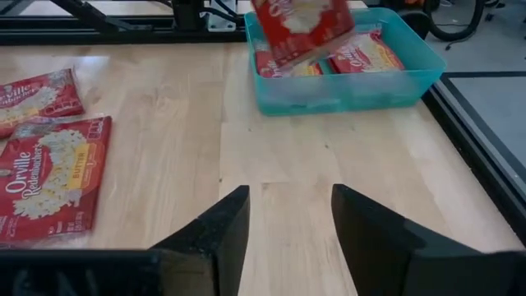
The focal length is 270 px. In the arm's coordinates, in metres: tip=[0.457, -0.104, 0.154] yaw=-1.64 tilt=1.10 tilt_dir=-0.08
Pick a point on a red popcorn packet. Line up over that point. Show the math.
Red popcorn packet: at (53, 154)
Where the gripper would land: (273, 294)
Offset right in the image ≈ -0.244 m
Offset up in the image ≈ 0.133 m
Image right, in the arm's axes = (cos(yaw), sin(yaw)) = (cos(-1.64), sin(-1.64)) = (-0.069, -0.998)
Image up, in the arm's axes = (-sin(yaw), cos(yaw)) = (0.998, -0.069)
Move = offset right × image right + offset up × image up = -0.244 × (-0.069, -0.998) + 0.133 × (0.998, -0.069) = (0.150, 0.234) m
Target = tip + move = (0.457, -0.104) + (0.150, 0.234) = (0.607, 0.130) m
Length of the move = √(0.150² + 0.234²) = 0.278 m
Already lined up (within 0.02 m)? 0.278 ≥ 0.02, so no
